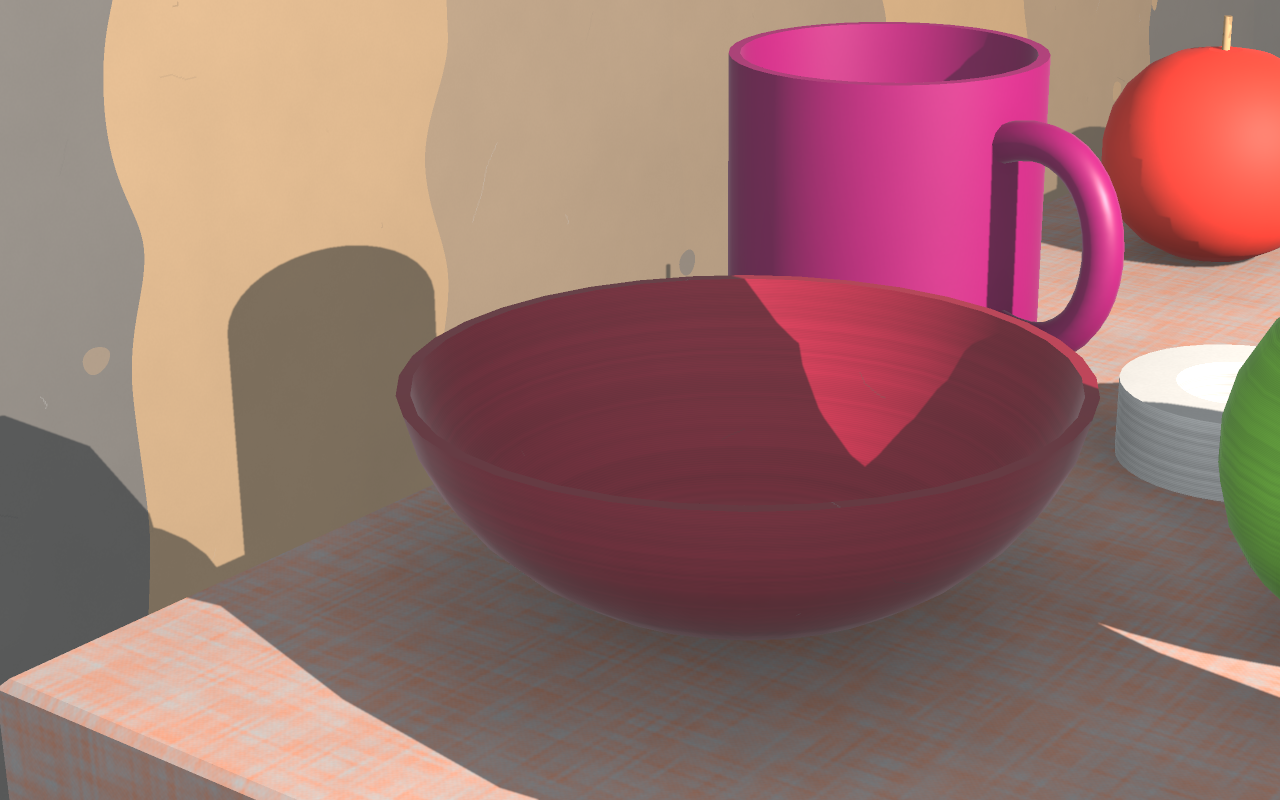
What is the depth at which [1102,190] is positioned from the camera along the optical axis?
0.537 metres

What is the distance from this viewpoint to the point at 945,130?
54.9 centimetres

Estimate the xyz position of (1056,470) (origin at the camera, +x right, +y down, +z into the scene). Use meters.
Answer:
(0.080, 0.014, 0.435)

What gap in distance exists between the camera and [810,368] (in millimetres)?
534

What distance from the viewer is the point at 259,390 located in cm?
81.6

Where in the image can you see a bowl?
[747,435]

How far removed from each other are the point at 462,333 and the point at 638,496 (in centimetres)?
5.5

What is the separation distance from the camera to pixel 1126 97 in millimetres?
691

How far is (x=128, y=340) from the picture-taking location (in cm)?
76.1

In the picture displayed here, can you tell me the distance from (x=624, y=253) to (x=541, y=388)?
1.519ft

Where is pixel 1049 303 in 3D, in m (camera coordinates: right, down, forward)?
(0.121, -0.028, 0.665)

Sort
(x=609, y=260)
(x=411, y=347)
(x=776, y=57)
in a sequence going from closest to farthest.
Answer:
(x=776, y=57), (x=411, y=347), (x=609, y=260)

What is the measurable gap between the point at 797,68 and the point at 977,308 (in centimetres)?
12.9

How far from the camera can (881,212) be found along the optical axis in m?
0.555

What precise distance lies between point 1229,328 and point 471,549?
0.254 meters

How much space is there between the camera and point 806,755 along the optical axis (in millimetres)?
412

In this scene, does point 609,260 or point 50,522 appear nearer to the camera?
point 50,522

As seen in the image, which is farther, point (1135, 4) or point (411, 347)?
point (1135, 4)
